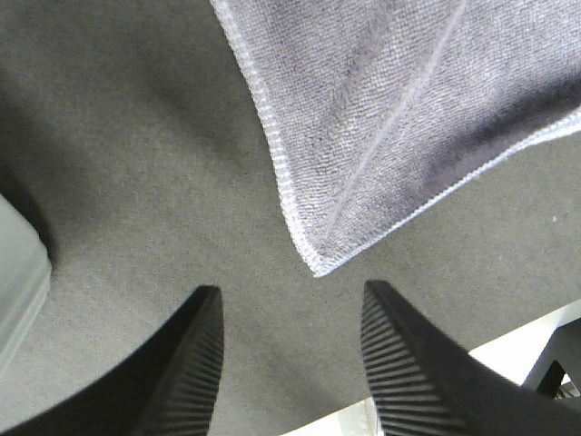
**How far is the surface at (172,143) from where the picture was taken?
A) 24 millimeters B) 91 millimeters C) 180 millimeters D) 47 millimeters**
C

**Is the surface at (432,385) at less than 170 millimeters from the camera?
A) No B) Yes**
B

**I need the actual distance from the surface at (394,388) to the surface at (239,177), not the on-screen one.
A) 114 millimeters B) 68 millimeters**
A

